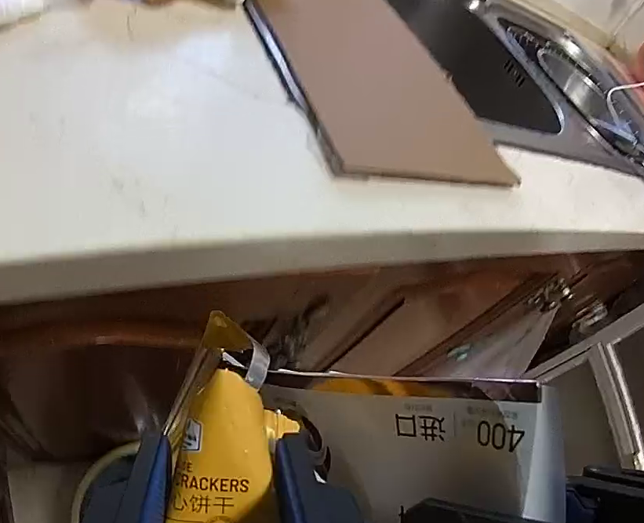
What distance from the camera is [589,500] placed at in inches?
5.21

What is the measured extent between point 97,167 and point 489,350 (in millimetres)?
623

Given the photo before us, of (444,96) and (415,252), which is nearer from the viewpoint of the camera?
(415,252)

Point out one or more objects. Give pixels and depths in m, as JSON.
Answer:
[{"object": "cream counter", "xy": [81, 154], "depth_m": 0.216}, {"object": "brown cutting board", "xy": [379, 59], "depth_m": 0.361}, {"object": "round bin", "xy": [112, 467], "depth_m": 0.597}, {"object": "yellow cracker wrapper", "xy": [218, 452], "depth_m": 0.109}, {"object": "steel sink", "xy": [496, 59], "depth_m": 0.582}]

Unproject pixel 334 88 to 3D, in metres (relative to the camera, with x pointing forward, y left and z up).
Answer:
(0.311, -0.012, 0.115)

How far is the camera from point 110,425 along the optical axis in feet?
1.686

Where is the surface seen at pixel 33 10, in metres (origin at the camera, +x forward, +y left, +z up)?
(0.256, 0.183, 0.180)

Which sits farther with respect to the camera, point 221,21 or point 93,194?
point 221,21

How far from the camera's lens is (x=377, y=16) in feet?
1.363

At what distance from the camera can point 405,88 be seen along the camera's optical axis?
35.1 cm

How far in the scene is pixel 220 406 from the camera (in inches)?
4.64

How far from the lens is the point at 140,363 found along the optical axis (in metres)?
0.343

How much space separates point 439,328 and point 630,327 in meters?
0.481

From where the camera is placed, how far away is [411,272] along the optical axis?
386 mm

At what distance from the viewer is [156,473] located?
0.089m

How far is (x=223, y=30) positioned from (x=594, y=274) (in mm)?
566

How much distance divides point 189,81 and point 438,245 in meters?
0.181
